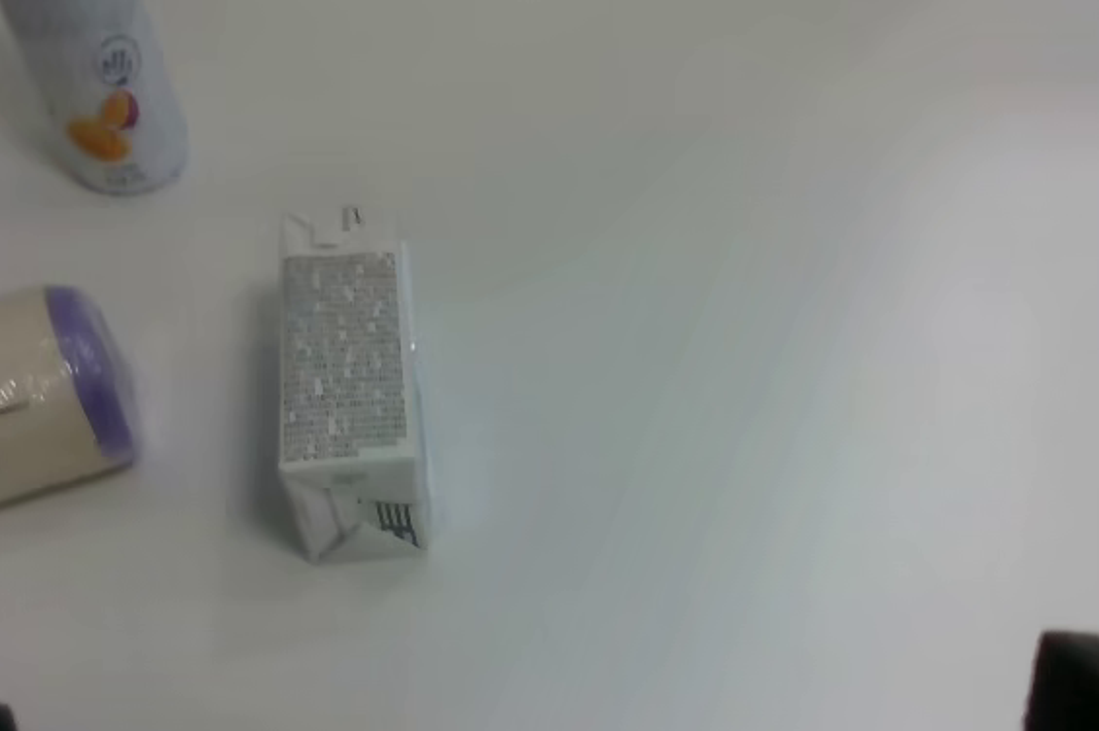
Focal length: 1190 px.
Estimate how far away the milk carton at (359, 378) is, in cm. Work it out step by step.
True span ≈ 4.2 cm
Edge pixels: (279, 386), (416, 374)
Span in pixels = √((416 - 279)² + (386 - 374)²) = 138 px
Depth = focal length · true span / span in pixels = 1190 · 4.2 / 138 = 36.2 cm
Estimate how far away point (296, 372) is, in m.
0.370
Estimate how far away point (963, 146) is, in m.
0.545
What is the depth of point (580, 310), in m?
0.477
